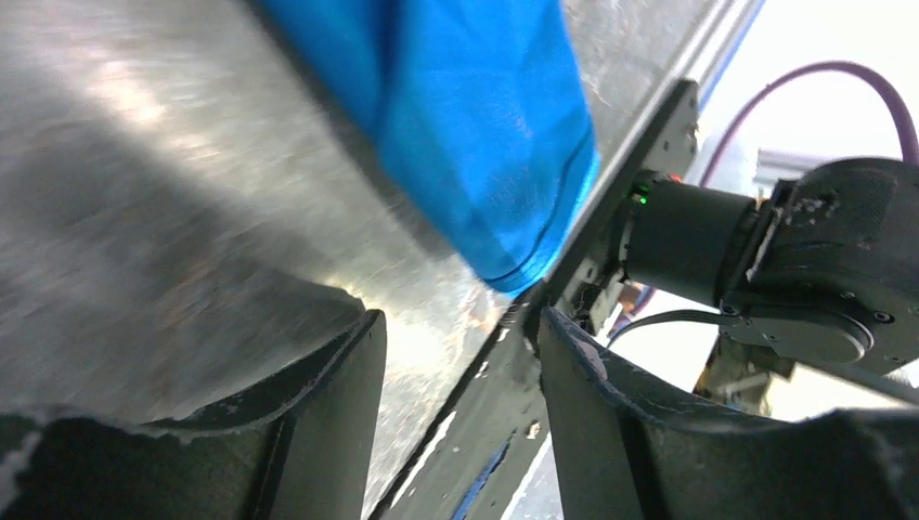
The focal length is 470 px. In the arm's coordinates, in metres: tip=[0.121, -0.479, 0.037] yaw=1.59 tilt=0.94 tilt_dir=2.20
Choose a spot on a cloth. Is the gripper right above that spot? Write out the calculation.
Cloth: pixel (451, 76)
Spot straight below the gripper: (408, 296)
Offset right in the picture: about -0.001 m
Offset up in the picture: about 0.072 m
Picture right, in the arm's axes = (cos(yaw), sin(yaw)) = (cos(1.59), sin(1.59)) = (-0.019, 1.000)
Picture up, in the arm's axes = (-sin(yaw), cos(yaw)) = (-1.000, -0.019)
Move = offset right * picture right + offset up * picture up = -0.001 * (-0.019, 1.000) + 0.072 * (-1.000, -0.019) = (-0.072, -0.002) m
Goal = tip + move = (0.121, -0.479) + (-0.072, -0.002) = (0.049, -0.481) m
Distance to move = sqrt((-0.072)^2 + (-0.002)^2) = 0.072 m
Lined up (within 0.02 m)? 0.072 >= 0.02, so no
